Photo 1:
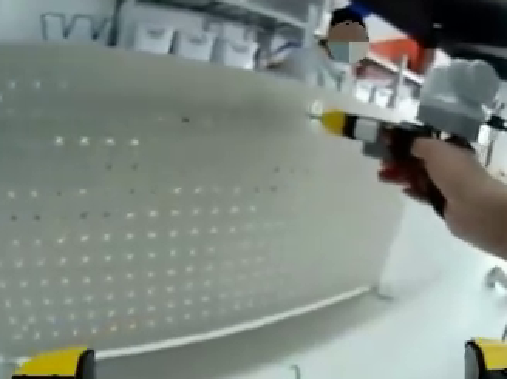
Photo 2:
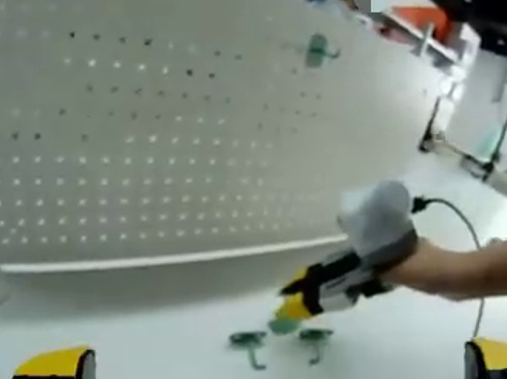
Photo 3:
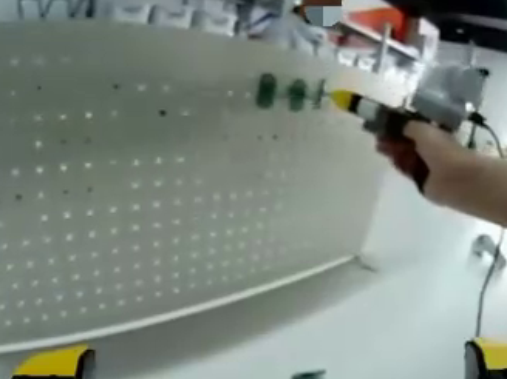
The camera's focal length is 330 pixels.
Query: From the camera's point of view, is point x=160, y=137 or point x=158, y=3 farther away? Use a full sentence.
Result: In terms of distance to the camera, between point x=158, y=3 and point x=160, y=137 the larger belongs to point x=158, y=3.
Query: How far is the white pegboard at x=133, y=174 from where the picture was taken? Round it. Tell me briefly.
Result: The white pegboard at x=133, y=174 sits 1 ft from the camera.
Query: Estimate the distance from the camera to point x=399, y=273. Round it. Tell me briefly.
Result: Point x=399, y=273 sits 2 ft from the camera.
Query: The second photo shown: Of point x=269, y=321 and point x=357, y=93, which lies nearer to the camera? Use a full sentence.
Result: Looking at point x=269, y=321 and point x=357, y=93, what sits nearer the lens is point x=269, y=321.
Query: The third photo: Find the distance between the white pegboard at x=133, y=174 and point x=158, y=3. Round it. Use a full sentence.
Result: The vector from the white pegboard at x=133, y=174 to point x=158, y=3 has a length of 9 ft.
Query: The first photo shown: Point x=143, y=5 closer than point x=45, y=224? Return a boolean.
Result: False
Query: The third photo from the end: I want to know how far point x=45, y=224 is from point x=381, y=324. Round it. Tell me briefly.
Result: Point x=45, y=224 and point x=381, y=324 sit about 2 ft from each other.
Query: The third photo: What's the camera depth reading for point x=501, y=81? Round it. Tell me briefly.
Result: Point x=501, y=81 lies at roughly 13 ft from the camera.
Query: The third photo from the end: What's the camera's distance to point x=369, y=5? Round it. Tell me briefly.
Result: The camera is separated from point x=369, y=5 by 11 ft.
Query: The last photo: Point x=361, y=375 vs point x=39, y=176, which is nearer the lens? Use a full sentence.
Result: Looking at point x=361, y=375 and point x=39, y=176, what sits nearer the lens is point x=39, y=176.
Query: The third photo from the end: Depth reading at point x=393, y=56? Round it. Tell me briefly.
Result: The photo places point x=393, y=56 at a depth of 13 ft.
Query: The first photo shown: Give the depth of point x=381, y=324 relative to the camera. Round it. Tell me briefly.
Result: Point x=381, y=324 sits 2 ft from the camera.
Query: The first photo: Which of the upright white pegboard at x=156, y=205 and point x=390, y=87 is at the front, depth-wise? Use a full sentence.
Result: Between the upright white pegboard at x=156, y=205 and point x=390, y=87, the one more in the foreground is the upright white pegboard at x=156, y=205.
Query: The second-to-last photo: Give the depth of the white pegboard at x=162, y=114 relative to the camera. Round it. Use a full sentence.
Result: The distance between the lens and the white pegboard at x=162, y=114 is 1 ft.
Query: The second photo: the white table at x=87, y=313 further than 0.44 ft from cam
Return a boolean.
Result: True
